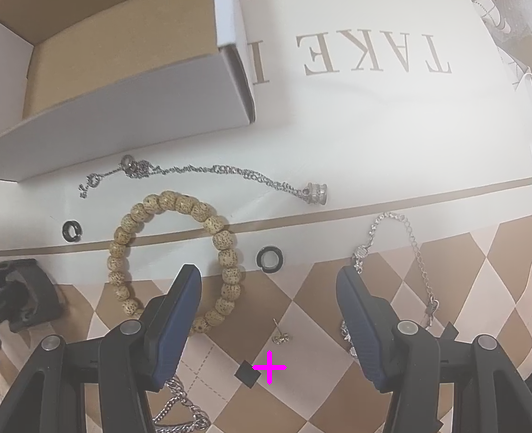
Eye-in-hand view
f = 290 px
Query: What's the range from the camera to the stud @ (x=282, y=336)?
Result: 0.142 metres
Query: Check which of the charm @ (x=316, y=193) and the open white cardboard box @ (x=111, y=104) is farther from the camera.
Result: The charm
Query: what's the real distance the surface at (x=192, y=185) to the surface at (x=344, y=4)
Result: 0.140 metres
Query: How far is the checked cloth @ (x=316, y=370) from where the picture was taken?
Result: 0.142 metres
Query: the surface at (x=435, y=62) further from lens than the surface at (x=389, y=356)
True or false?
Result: True
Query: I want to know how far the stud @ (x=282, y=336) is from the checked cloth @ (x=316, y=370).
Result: 0.029 metres
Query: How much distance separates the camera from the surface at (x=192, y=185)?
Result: 0.142 metres
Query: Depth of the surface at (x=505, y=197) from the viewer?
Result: 0.133 metres
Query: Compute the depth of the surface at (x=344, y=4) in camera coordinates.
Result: 0.134 metres
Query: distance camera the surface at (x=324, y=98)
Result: 0.137 metres
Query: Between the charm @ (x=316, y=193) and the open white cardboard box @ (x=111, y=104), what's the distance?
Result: 0.097 metres
